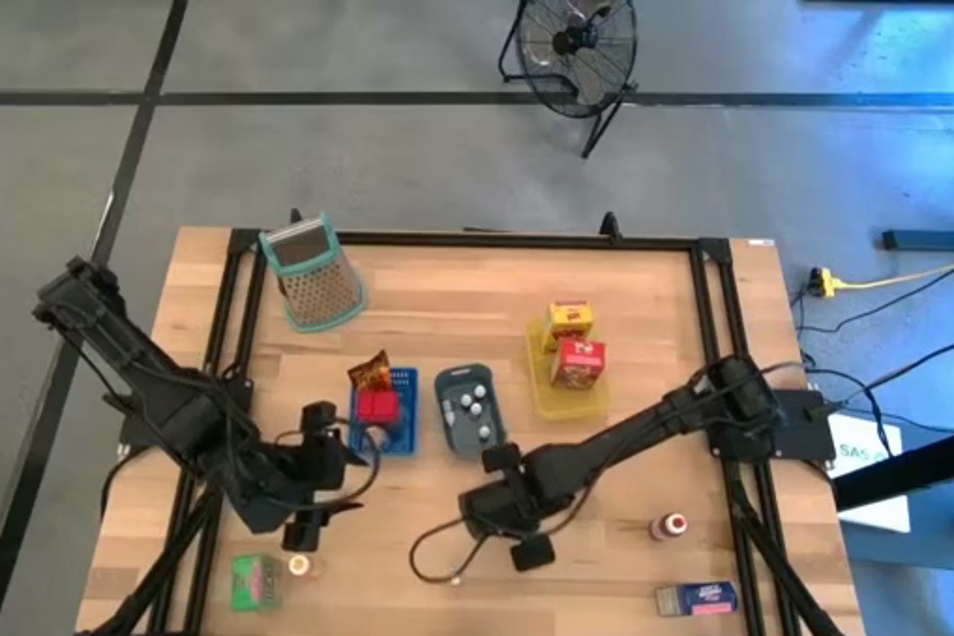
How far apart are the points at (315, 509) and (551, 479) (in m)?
0.286
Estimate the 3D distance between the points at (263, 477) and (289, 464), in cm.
10.1
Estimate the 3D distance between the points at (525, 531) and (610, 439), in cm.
25.0
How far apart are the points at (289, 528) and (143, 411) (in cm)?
21.6
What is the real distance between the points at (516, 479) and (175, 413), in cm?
41.1
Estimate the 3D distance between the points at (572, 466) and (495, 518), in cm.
12.8
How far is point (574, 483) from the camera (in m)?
0.718
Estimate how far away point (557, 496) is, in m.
0.723
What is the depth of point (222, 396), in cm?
64.4
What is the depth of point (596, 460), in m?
0.714
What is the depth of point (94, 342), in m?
0.640
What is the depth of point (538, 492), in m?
0.739
